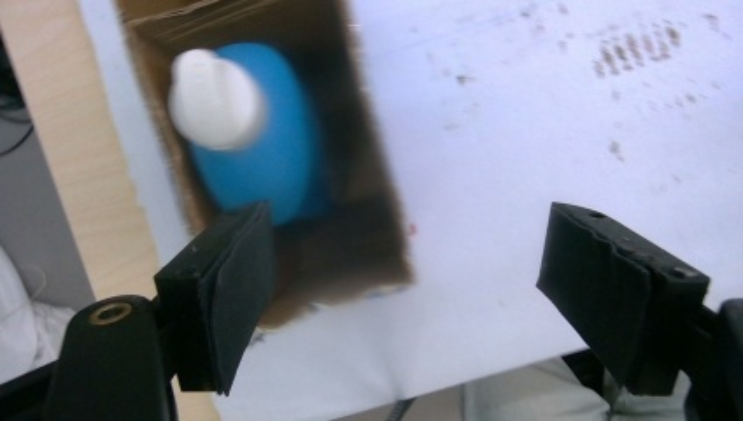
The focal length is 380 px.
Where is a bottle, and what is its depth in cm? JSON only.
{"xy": [240, 107], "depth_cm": 13.9}
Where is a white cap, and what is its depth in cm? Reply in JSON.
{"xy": [218, 100], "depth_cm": 13.5}
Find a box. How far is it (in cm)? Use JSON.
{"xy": [284, 25], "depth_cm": 19.4}
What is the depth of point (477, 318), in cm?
33.6
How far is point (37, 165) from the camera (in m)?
1.020
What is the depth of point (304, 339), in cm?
34.2
